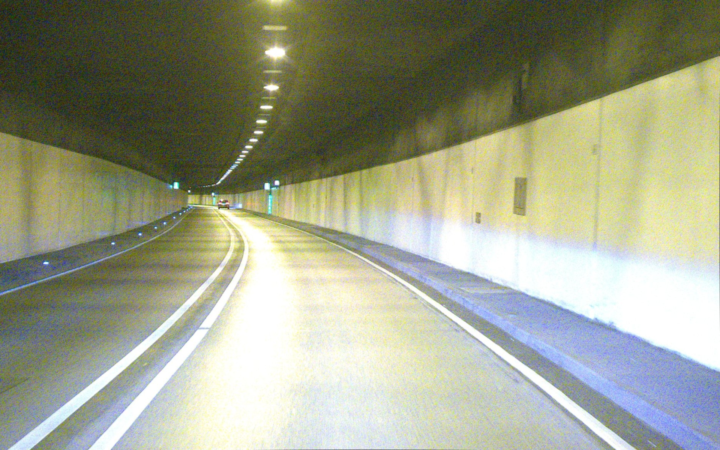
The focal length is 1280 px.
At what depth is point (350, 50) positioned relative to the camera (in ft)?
93.8

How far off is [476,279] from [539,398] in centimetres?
1383

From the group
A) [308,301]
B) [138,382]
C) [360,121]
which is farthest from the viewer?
[360,121]

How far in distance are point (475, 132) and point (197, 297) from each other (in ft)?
29.2

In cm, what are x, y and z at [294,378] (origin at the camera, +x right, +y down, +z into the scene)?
(-54, 134, 1097)

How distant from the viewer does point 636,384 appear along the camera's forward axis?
1007 centimetres

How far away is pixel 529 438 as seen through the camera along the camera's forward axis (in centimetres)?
844

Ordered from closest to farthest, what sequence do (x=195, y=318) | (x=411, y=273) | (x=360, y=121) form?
(x=195, y=318), (x=411, y=273), (x=360, y=121)

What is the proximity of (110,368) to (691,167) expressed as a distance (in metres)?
5.57

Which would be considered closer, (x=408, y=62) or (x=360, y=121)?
(x=408, y=62)

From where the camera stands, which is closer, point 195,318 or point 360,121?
point 195,318

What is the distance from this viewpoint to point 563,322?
50.6 ft

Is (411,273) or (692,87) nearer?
(692,87)

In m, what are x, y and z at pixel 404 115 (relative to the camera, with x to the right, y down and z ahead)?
(1.49, -3.33, 41.03)

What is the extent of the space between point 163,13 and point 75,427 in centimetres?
1592

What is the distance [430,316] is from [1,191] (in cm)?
1192

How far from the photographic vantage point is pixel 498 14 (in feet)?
74.5

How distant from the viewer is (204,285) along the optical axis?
22.9 meters

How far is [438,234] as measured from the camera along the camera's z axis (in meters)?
32.0

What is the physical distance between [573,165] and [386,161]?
29345 millimetres

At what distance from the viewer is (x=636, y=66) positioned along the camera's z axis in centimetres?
1398

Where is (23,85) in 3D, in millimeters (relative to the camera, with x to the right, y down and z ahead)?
(-7139, -2857, 27439)

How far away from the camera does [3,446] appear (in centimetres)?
781
